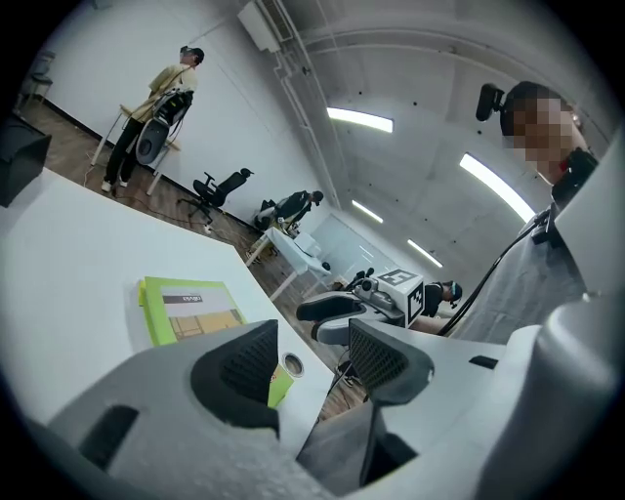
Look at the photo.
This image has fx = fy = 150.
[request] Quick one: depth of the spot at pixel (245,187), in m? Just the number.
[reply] 3.22
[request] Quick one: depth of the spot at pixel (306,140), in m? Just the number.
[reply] 3.40
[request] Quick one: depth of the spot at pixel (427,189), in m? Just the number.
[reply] 2.83
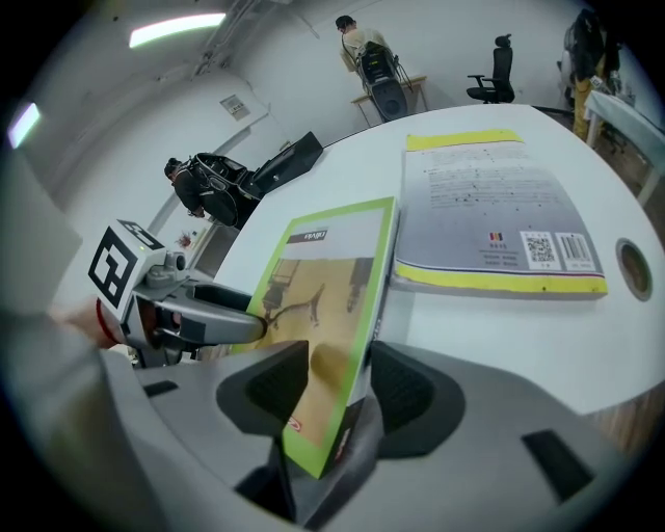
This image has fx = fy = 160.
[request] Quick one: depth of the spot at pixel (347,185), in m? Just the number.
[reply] 0.26
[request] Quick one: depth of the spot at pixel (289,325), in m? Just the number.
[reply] 0.13
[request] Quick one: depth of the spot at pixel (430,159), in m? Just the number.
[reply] 0.17
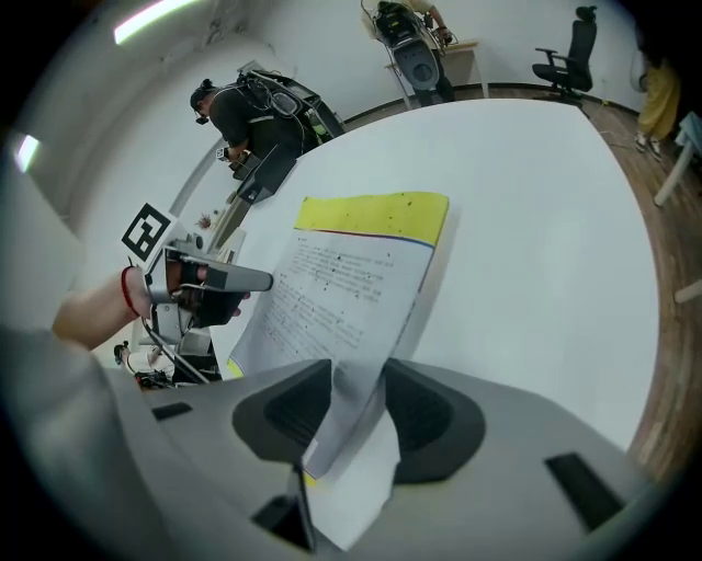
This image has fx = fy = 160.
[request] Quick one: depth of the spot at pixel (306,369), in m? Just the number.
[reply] 0.08
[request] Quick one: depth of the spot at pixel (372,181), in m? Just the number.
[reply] 0.19
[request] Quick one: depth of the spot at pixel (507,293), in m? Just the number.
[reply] 0.08
